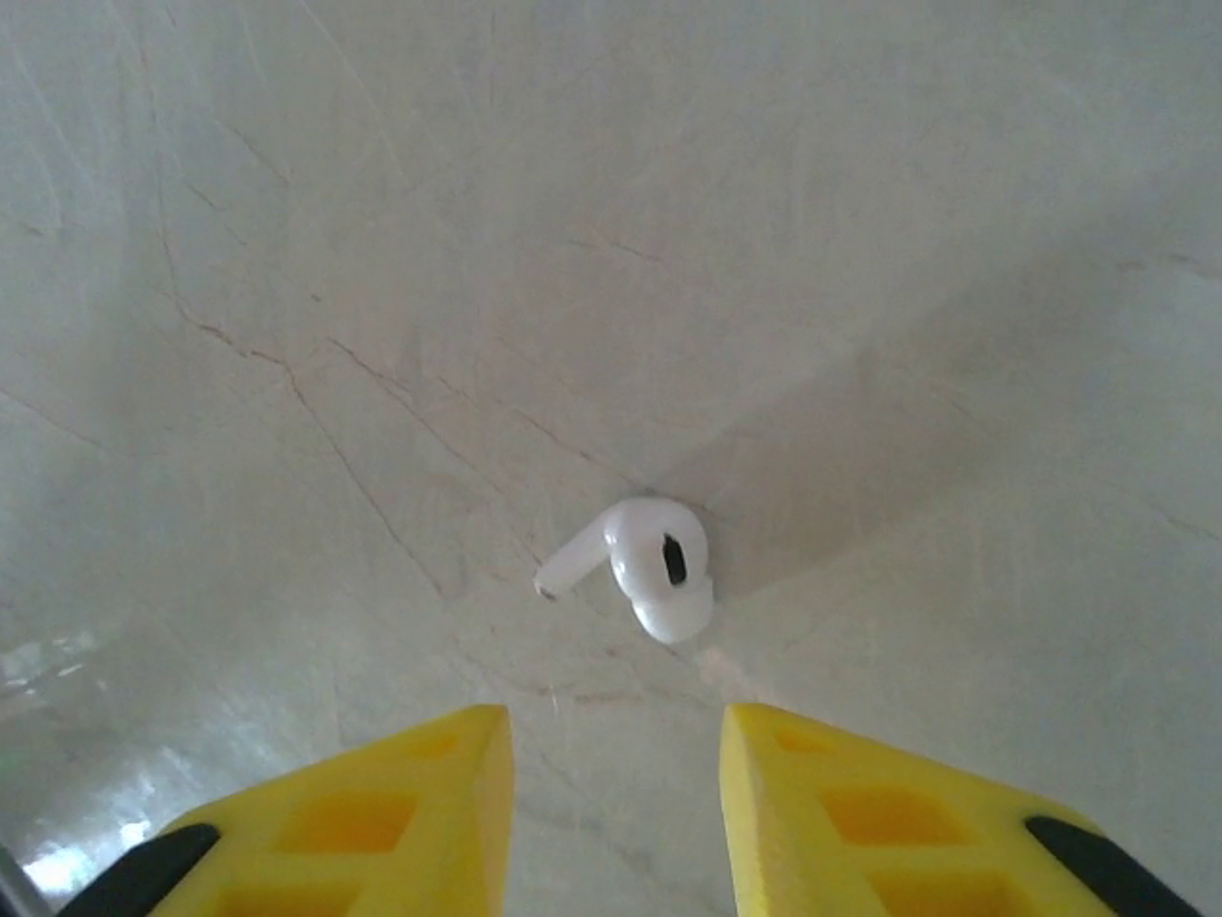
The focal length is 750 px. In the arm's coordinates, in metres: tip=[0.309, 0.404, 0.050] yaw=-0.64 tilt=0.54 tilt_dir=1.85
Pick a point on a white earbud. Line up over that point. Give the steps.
White earbud: at (652, 535)
Where the gripper would land: (706, 643)
Offset right in the picture: about -0.005 m
Offset up in the picture: about 0.020 m
Picture right, in the arm's axes = (cos(yaw), sin(yaw)) = (cos(-0.64), sin(-0.64)) = (0.802, -0.597)
Picture up, in the arm's axes = (-sin(yaw), cos(yaw)) = (0.597, 0.802)
Move = offset right * picture right + offset up * picture up = -0.005 * (0.802, -0.597) + 0.020 * (0.597, 0.802) = (0.008, 0.019) m
New position = tip + move = (0.309, 0.404) + (0.008, 0.019) = (0.317, 0.423) m
Length of the move = sqrt(0.008^2 + 0.019^2) = 0.021 m
Lined up to begin with (within 0.02 m)? 0.021 >= 0.02, so no
